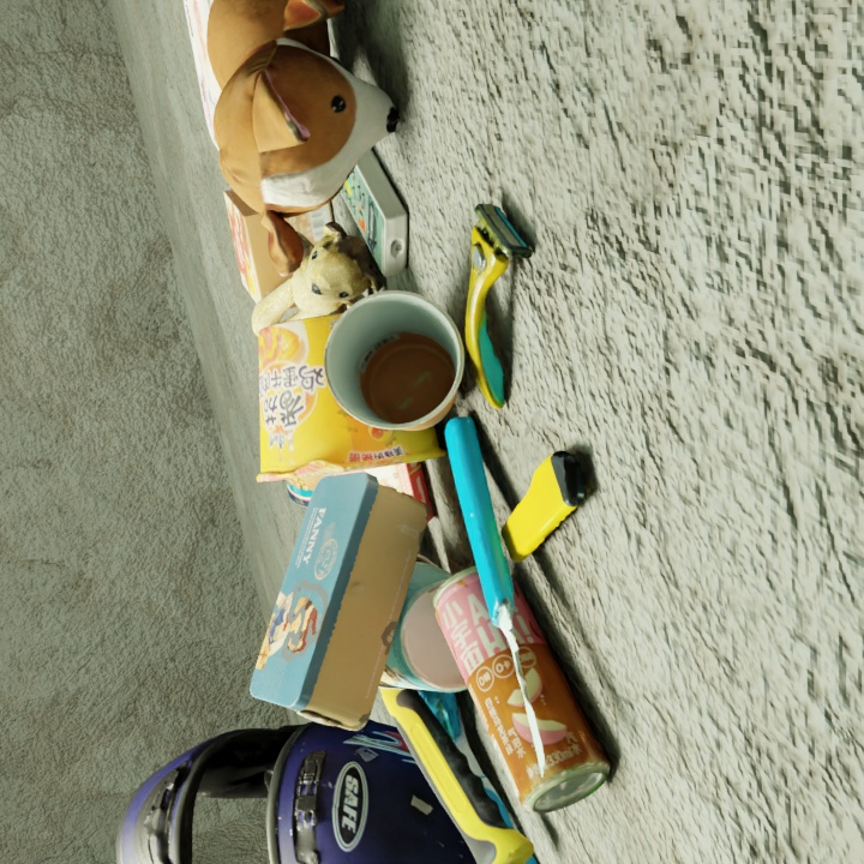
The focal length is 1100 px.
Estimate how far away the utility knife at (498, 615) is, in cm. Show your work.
Edges: (455, 418), (544, 777)
Physical size across the line of sight ≈ 22.2 cm
Apparent size = sqrt((544 - 455)^2 + (777 - 418)^2) = 370 px
Distance = focal length * physical size / apparent size = 1100 * 22.2 / 370 = 66.0 cm
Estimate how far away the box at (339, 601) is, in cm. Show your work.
Edges: (376, 479), (301, 715)
Physical size across the line of sight ≈ 17.5 cm
Apparent size = sqrt((376 - 301)^2 + (715 - 479)^2) = 248 px
Distance = focal length * physical size / apparent size = 1100 * 17.5 / 248 = 77.6 cm
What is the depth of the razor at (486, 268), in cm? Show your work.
Edges: (503, 210), (486, 399)
Physical size across the line of sight ≈ 10.3 cm
Apparent size = sqrt((503 - 486)^2 + (399 - 210)^2) = 190 px
Distance = focal length * physical size / apparent size = 1100 * 10.3 / 190 = 59.6 cm
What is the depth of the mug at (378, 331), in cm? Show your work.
Edges: (395, 290), (395, 431)
Physical size across the line of sight ≈ 8.6 cm
Apparent size = 431 - 290 = 141 px
Distance = focal length * physical size / apparent size = 1100 * 8.6 / 141 = 67.1 cm
